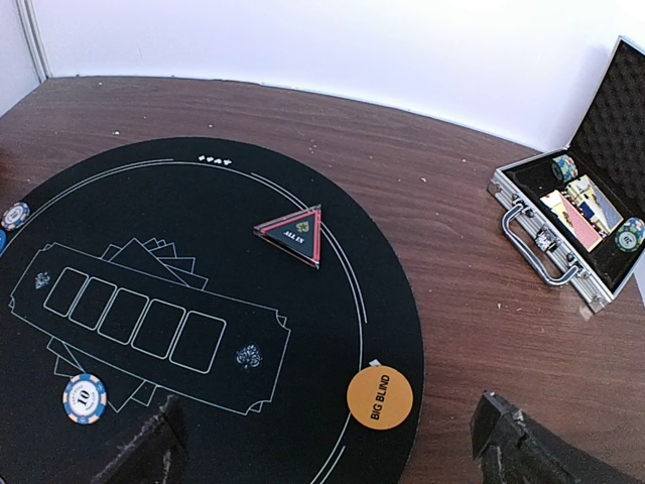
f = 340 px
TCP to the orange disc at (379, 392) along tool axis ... 4.0 in.
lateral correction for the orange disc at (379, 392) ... Right.
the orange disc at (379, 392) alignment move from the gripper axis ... 1.4 in to the right; 4.1 in down.
